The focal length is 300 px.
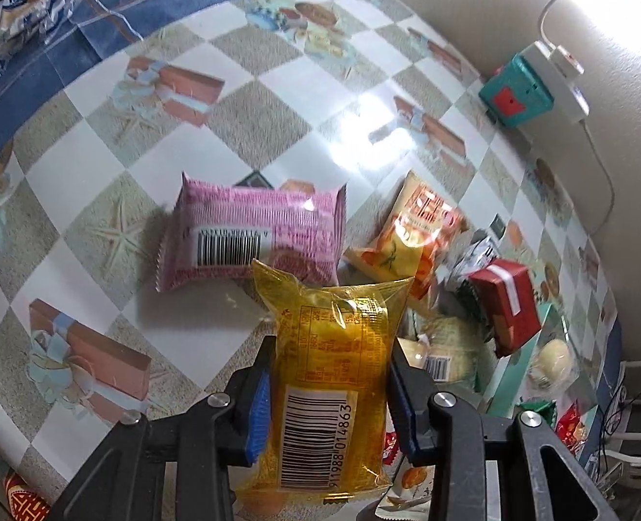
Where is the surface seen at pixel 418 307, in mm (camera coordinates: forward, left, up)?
(182, -62, -30)

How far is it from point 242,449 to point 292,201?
0.122 meters

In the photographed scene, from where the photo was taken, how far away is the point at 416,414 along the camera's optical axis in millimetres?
71

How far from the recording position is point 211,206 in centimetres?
14.1

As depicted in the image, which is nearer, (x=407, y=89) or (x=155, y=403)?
(x=155, y=403)

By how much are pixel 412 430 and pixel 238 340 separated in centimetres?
12.2

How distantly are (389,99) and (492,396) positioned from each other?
30.0cm

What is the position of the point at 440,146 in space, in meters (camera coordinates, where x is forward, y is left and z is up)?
(0.261, -0.117, 0.113)

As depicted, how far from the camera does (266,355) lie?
0.324ft

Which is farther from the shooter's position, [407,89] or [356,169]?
[407,89]

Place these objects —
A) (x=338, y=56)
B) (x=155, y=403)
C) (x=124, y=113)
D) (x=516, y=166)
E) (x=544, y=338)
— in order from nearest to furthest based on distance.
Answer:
(x=155, y=403) < (x=124, y=113) < (x=338, y=56) < (x=544, y=338) < (x=516, y=166)

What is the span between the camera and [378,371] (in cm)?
9.4

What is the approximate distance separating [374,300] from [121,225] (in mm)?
153

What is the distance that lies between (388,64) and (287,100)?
0.138 metres

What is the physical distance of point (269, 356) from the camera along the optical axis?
9.8cm

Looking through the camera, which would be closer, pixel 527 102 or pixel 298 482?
pixel 298 482

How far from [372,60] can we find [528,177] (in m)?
0.255

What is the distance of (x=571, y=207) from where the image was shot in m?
0.363

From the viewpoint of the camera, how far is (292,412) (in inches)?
3.54

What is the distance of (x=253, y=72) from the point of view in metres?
0.205

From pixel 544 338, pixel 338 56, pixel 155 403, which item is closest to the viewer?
pixel 155 403

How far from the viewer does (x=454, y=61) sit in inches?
12.68

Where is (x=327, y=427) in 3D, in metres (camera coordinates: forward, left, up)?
(0.089, -0.002, -0.056)
